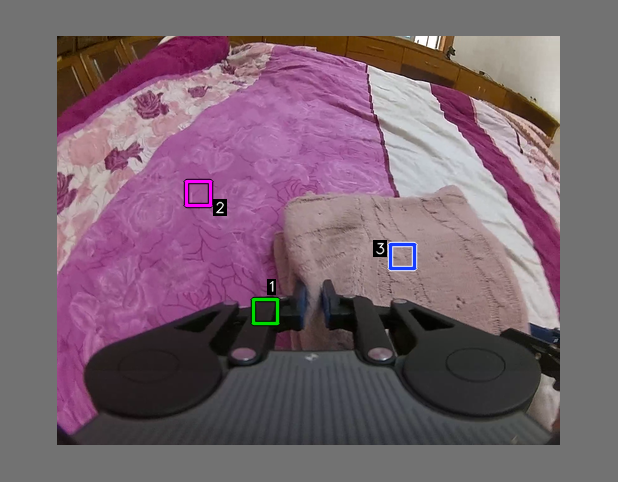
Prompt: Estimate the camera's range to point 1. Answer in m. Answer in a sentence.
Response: Measured from the camera, point 1 is 0.088 meters away.

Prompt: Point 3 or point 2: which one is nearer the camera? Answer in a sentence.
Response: The nearer to the camera, of point 3 and point 2, is point 3.

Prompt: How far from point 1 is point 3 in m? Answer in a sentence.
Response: distance from point 3 to point 1 is roughly 0.141 meters

